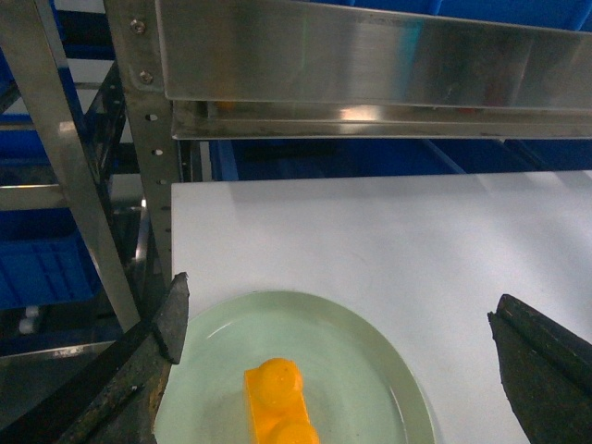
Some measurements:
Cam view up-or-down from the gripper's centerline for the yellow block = down
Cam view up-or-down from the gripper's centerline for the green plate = down
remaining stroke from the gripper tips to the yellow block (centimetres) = 4.5
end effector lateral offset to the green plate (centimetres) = 3.0 to the right
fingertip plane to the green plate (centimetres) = 8.8
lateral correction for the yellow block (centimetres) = 2.5 to the left
